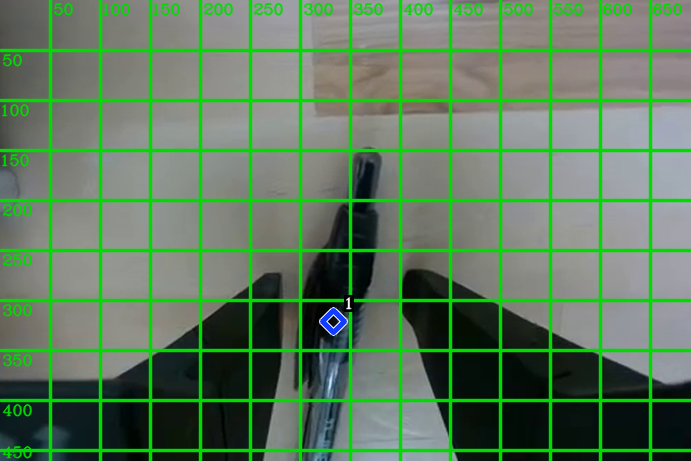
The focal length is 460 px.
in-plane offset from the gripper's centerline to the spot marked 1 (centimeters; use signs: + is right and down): [-0.3, +0.3]
